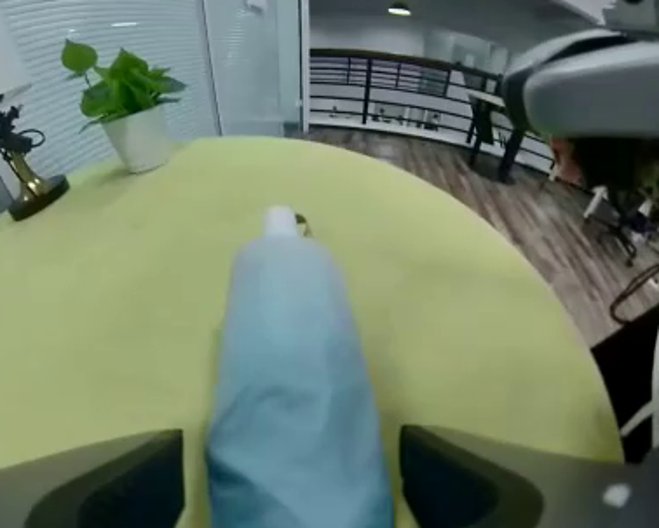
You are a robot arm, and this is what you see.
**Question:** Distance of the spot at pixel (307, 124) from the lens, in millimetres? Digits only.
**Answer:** 3140

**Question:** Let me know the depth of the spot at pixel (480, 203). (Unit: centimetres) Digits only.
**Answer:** 192.3

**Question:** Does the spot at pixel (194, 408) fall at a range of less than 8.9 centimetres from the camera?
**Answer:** No

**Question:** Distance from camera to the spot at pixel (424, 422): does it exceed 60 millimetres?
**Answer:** Yes

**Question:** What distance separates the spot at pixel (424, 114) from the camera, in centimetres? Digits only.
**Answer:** 300.3

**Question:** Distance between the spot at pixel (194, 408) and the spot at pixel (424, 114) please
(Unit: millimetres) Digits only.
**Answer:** 3669

